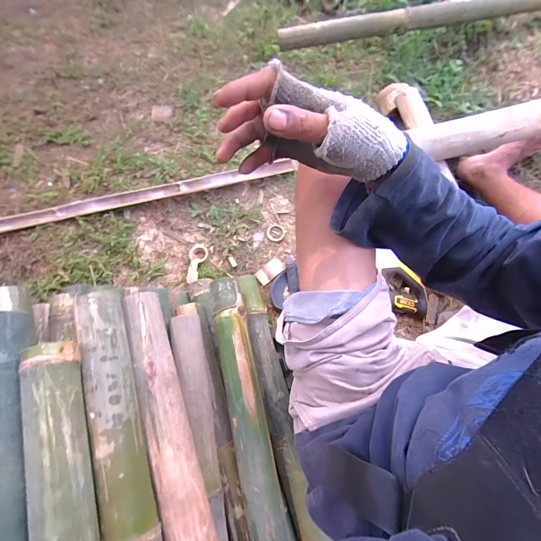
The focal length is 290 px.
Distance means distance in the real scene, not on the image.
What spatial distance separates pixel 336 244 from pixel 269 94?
19.1 centimetres

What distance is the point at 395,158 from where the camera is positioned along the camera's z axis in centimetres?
28.3

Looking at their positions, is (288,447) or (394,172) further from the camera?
(288,447)

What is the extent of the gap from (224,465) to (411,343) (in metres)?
0.409

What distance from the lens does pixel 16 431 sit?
0.391 m

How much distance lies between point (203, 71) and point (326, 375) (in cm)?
117.0

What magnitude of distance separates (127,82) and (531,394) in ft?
4.420

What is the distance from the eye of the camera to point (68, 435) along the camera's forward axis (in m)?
0.386

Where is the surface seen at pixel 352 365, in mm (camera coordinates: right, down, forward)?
(107, 124, 386)

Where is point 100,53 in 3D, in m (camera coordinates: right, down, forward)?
(-0.668, -0.853, 1.159)

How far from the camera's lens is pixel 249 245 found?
84.7 centimetres

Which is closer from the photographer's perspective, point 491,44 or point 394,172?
point 394,172

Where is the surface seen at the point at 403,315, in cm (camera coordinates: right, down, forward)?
(34.4, 11.7, 76.4)

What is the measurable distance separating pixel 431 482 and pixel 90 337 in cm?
46.7

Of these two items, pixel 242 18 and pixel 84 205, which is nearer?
pixel 84 205

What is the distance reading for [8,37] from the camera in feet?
3.805

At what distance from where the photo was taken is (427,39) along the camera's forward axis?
39.24 inches

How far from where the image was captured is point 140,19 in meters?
1.213

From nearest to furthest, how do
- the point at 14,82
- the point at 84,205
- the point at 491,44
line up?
1. the point at 84,205
2. the point at 491,44
3. the point at 14,82

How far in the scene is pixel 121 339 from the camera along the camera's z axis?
47.8cm

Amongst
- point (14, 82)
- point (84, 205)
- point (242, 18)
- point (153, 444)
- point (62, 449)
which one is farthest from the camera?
point (242, 18)

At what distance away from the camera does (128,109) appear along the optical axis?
1014 millimetres

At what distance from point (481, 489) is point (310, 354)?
0.264 metres
